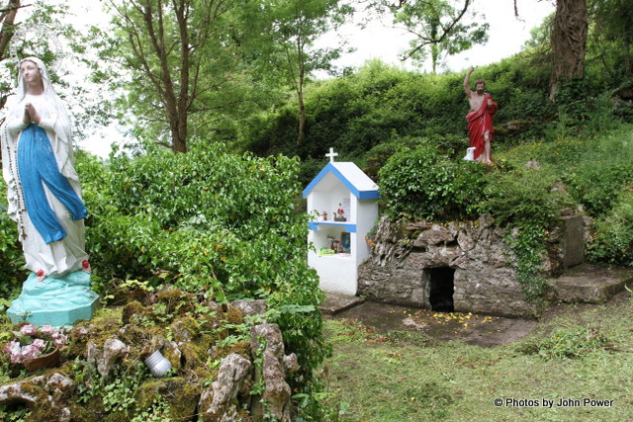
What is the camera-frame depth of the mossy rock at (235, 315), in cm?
331.8
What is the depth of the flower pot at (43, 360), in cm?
282.2
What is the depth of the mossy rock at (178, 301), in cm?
356.4
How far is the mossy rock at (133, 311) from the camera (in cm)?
339.4
